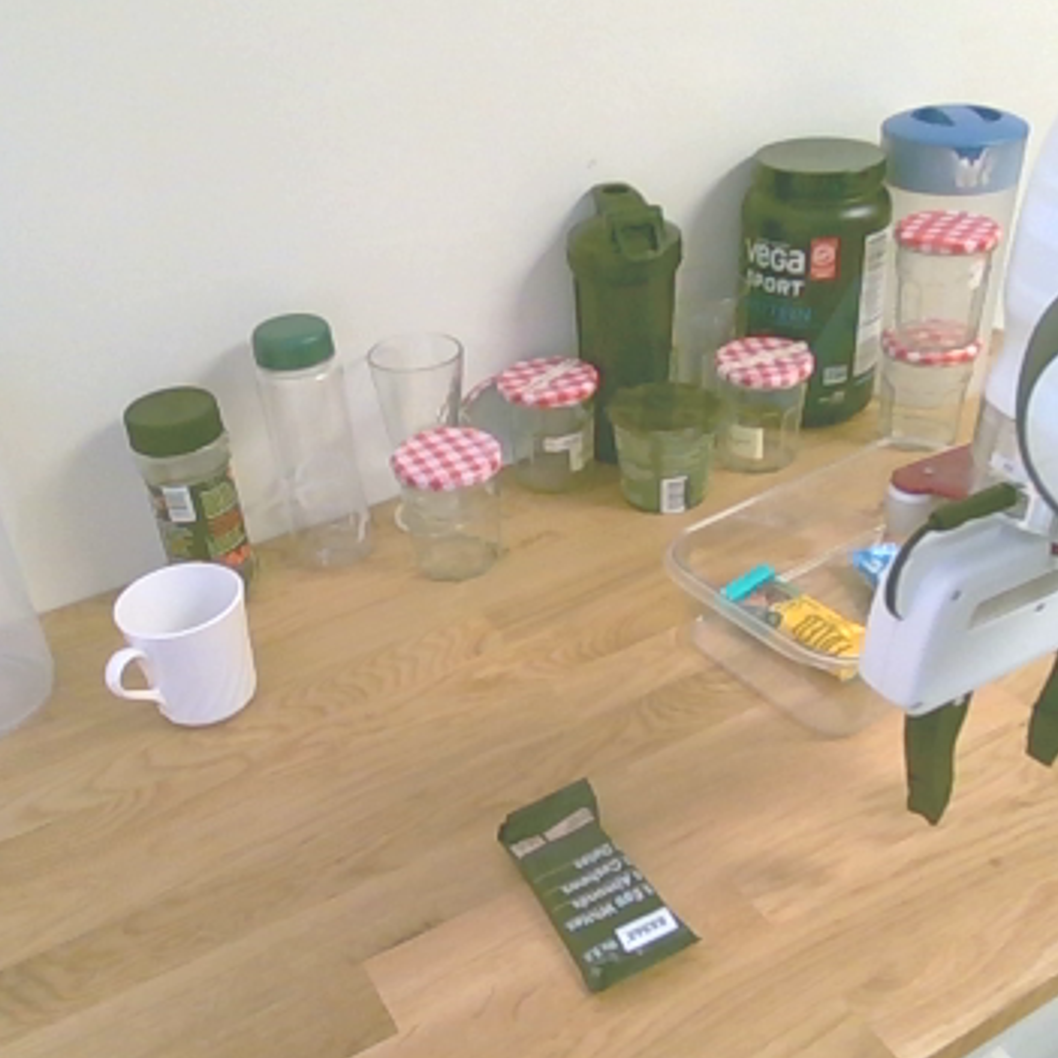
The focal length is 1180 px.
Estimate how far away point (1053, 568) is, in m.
0.531
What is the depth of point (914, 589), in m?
0.501
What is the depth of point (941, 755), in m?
0.573
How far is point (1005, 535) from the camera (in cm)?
51.0
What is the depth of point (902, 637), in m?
0.510
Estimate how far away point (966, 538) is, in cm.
50.5
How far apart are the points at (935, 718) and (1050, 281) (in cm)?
20.6
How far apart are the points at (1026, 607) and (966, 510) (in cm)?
6.5
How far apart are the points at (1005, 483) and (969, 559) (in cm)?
4.0
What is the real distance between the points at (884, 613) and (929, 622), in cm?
2.3
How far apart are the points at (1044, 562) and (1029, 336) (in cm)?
10.2
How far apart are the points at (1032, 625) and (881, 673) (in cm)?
7.7
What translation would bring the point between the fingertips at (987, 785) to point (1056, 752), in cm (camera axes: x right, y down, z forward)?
3.9, -1.7, 0.4
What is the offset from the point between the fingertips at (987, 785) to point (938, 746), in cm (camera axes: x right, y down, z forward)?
-4.6, -2.7, -6.0
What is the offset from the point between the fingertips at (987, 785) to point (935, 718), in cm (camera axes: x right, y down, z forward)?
-5.1, -4.1, -6.8
